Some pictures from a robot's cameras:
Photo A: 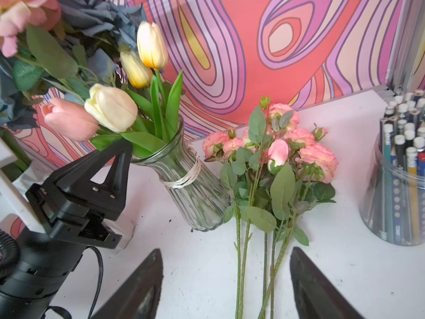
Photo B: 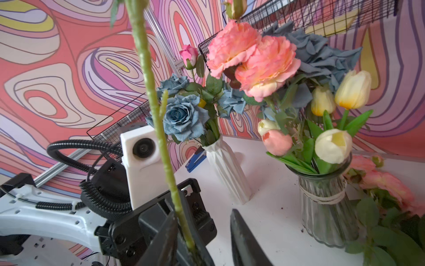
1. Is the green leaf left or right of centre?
Right.
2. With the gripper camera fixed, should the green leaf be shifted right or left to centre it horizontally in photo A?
Right.
